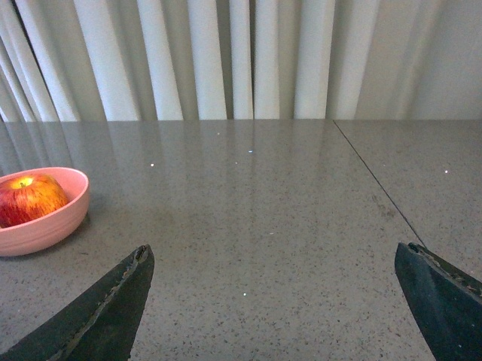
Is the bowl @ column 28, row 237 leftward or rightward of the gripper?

Left

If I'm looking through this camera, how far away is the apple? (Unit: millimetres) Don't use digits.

Three hundred twenty-two millimetres

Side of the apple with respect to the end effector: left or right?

Left

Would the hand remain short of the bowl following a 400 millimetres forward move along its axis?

No

